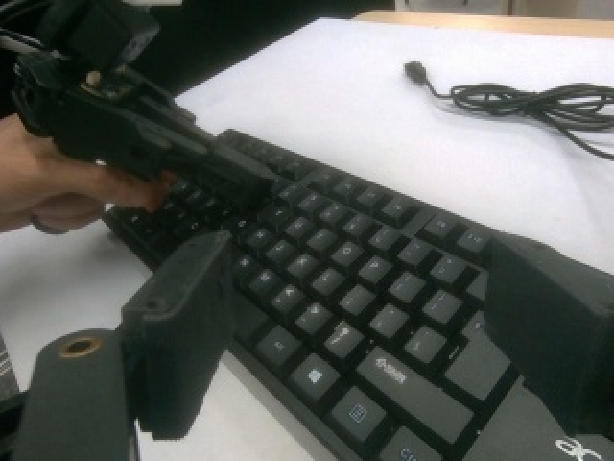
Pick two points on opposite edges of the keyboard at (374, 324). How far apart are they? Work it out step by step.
True span: about 12.6 cm
Edge pixels: (289, 408), (478, 223)
Span in the image = sqrt((478 - 289)^2 + (408 - 223)^2) = 264 px
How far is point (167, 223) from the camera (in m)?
0.277
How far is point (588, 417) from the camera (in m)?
0.069
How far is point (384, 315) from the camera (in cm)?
18.2
